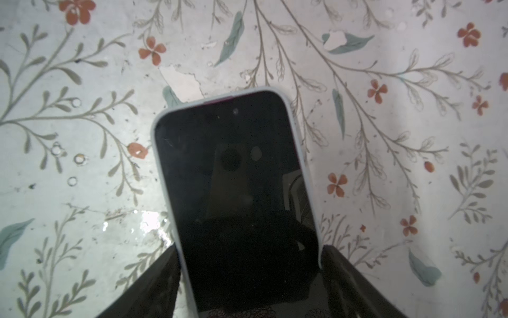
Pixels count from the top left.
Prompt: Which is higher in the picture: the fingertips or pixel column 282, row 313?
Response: The fingertips

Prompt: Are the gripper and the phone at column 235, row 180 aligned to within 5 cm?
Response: Yes

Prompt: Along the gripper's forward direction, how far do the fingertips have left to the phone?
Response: 2.2 cm

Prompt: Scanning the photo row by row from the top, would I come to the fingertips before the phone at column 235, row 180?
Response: No

